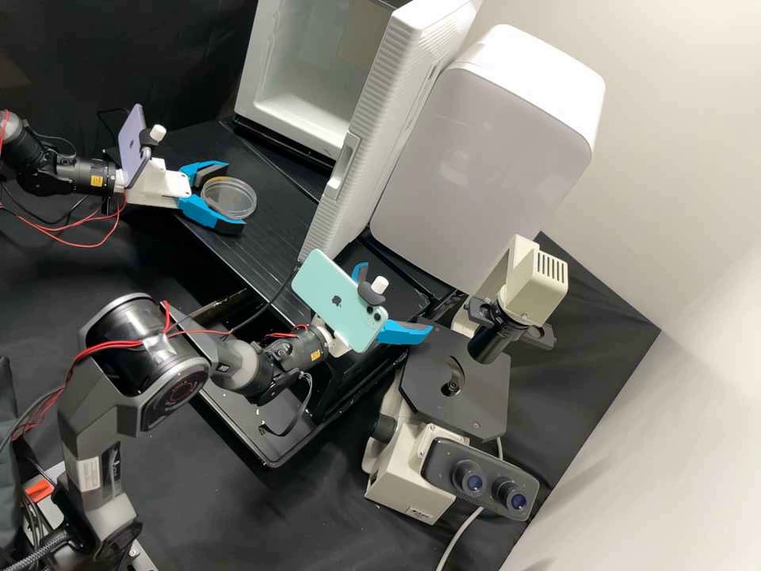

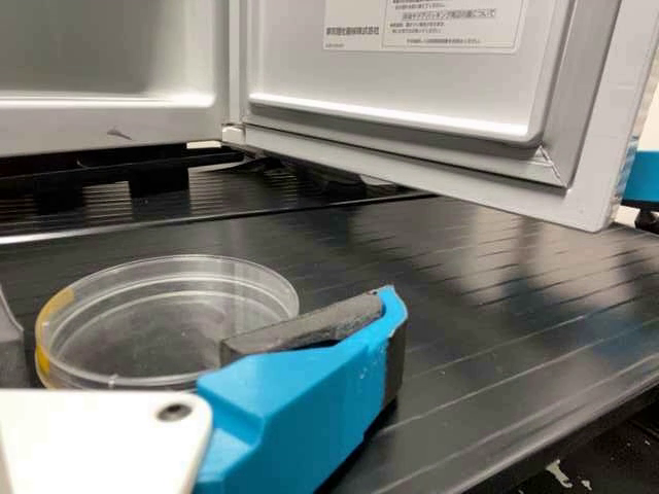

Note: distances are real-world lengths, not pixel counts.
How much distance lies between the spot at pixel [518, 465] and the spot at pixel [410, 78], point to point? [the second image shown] 0.245 metres
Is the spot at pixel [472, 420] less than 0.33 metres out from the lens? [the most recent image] yes
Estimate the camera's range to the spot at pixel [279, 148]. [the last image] 0.445 metres
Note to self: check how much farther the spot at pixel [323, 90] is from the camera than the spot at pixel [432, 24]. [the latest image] 0.092 metres
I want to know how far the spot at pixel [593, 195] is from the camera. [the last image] 0.237 metres
